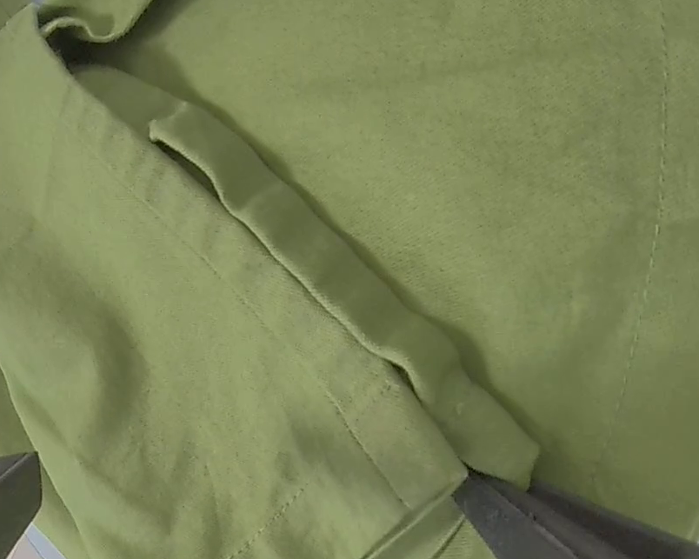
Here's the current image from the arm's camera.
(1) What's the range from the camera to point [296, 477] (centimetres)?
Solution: Approximately 9.7 cm.
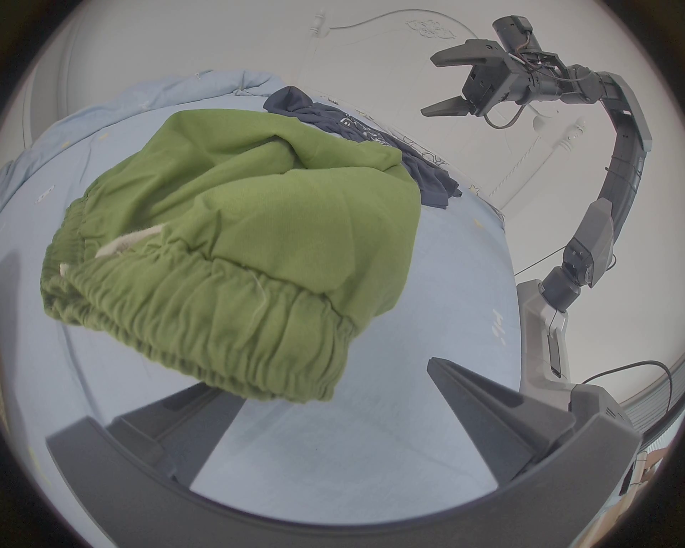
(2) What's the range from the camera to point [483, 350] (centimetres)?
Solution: Approximately 16.0 cm.
